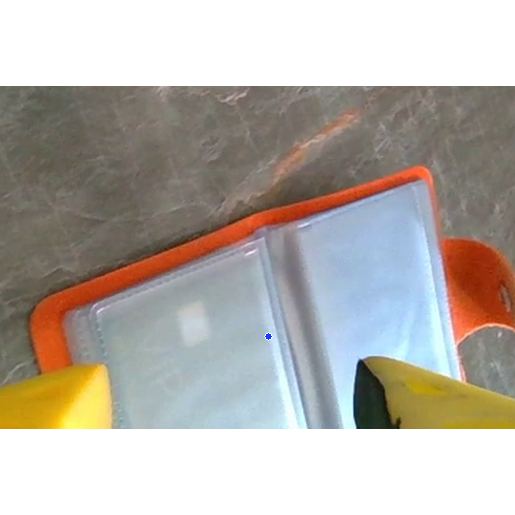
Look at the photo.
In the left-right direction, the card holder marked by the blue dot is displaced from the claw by 1.1cm right.
